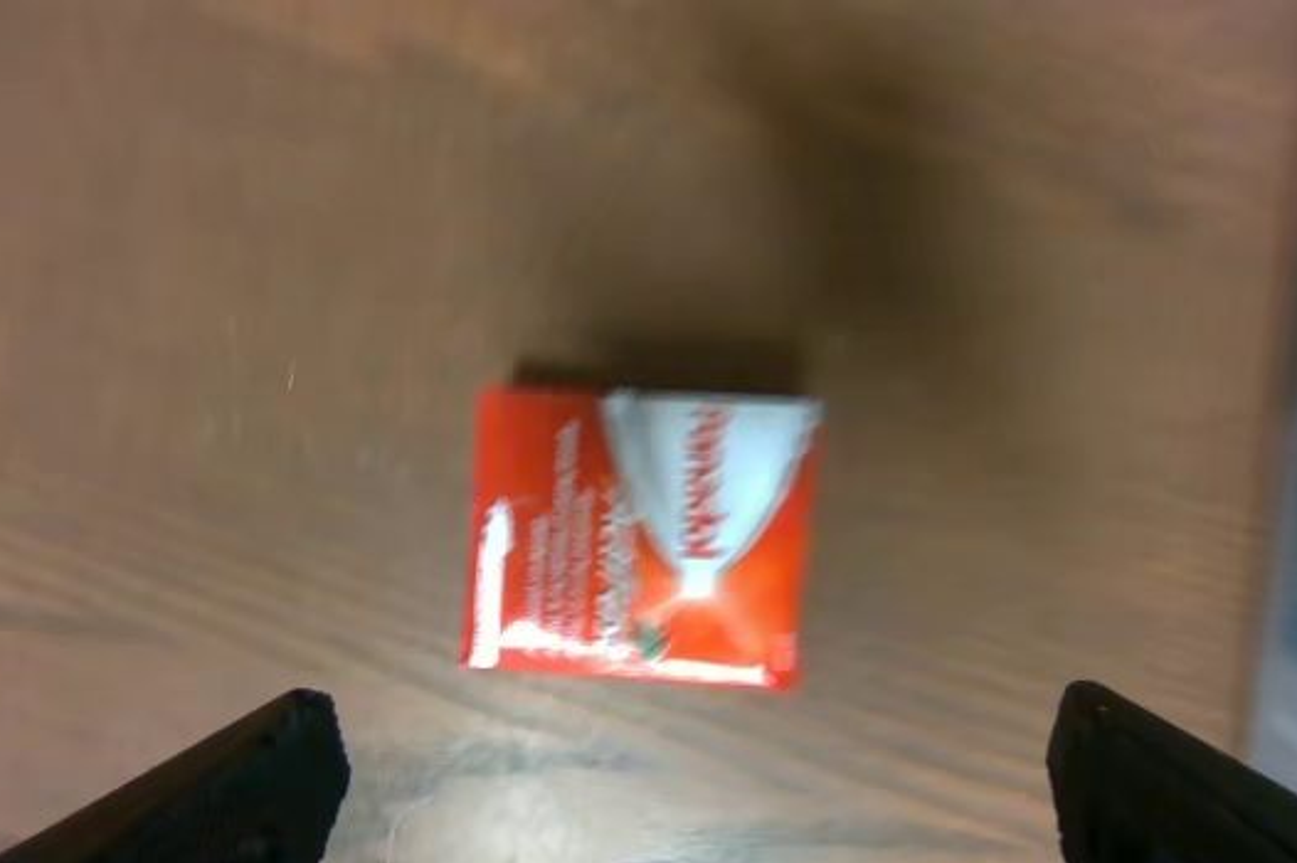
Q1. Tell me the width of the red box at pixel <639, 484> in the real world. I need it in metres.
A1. Just about 0.083 m.

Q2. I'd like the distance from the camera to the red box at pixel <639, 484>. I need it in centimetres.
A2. It's 19.6 cm away.

